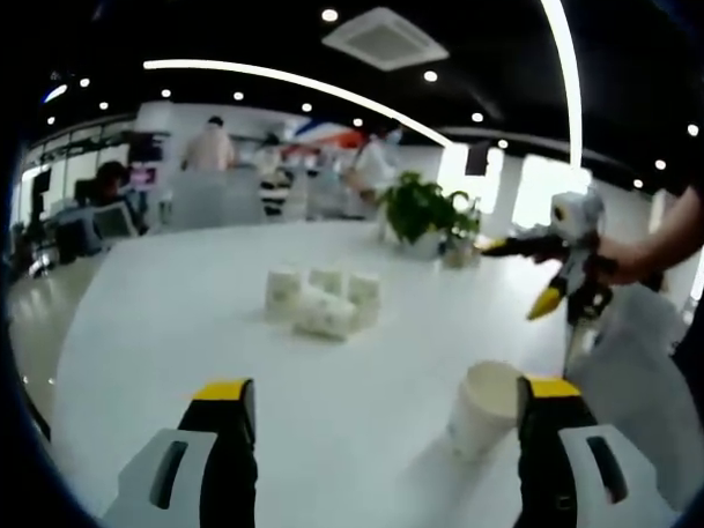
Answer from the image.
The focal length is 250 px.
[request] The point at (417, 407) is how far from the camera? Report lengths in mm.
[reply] 245 mm
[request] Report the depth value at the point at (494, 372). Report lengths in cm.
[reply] 18.1 cm
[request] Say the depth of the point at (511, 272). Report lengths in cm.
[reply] 89.1 cm
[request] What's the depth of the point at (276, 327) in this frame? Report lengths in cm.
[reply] 37.1 cm
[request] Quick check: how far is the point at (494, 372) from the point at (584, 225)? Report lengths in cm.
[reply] 22.0 cm
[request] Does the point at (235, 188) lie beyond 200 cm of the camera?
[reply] no
